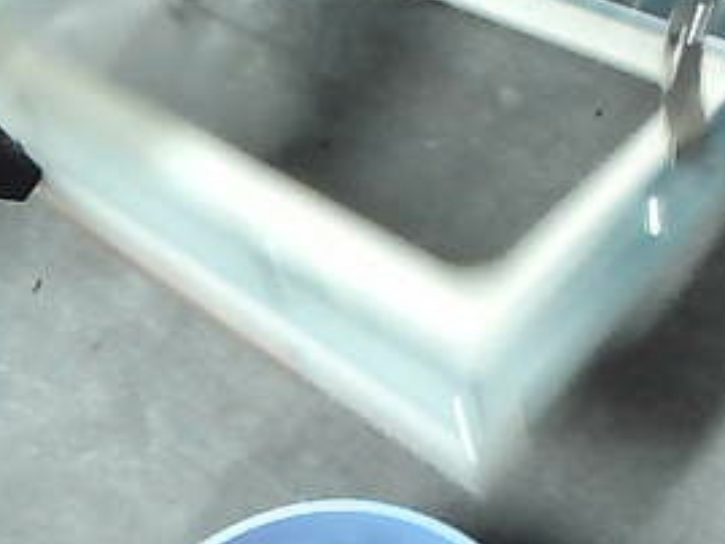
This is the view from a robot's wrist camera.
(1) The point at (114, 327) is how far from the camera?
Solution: 43.7 cm
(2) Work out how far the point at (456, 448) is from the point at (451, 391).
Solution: 1.5 cm
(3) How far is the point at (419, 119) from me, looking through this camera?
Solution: 43.1 cm
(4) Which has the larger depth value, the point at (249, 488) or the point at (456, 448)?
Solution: the point at (249, 488)
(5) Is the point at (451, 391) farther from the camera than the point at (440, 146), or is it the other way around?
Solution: the point at (440, 146)
